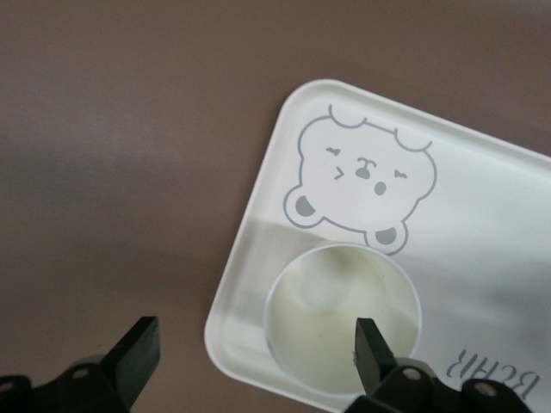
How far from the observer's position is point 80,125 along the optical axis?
0.800ft

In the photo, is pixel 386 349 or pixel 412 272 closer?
pixel 386 349

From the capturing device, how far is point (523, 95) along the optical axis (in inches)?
9.41

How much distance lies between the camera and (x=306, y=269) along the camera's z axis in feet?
0.787

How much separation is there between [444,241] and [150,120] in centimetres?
23.2

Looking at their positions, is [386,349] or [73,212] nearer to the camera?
[386,349]

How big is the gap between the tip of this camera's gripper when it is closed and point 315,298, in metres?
0.085

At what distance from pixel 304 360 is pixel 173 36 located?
0.236m

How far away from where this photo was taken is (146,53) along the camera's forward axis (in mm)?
241

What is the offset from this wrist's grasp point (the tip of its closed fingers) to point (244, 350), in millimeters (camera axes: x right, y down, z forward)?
(-14, 40, 77)

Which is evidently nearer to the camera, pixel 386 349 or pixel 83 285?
pixel 386 349

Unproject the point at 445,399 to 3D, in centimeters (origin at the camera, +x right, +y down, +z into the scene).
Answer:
(5.1, 5.8, 10.0)

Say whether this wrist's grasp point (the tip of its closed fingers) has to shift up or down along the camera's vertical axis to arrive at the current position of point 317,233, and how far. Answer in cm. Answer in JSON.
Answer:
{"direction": "up", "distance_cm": 4.5}

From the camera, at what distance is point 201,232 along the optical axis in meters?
0.245

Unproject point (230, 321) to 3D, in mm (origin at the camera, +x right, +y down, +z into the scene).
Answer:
(-35, 81, 241)

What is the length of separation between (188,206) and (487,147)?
21.8 centimetres

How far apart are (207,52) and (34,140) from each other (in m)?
0.143

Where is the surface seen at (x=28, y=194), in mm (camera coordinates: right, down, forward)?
(-186, -11, 246)

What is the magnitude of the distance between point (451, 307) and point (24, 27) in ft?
1.223

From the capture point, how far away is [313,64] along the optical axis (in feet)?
0.787

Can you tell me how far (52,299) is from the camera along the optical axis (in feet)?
0.815

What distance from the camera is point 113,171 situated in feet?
0.802

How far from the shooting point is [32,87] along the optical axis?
0.243m

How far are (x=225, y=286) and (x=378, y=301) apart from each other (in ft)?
0.349

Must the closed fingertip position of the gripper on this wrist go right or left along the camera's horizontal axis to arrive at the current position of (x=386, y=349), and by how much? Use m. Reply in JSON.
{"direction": "right", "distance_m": 0.050}
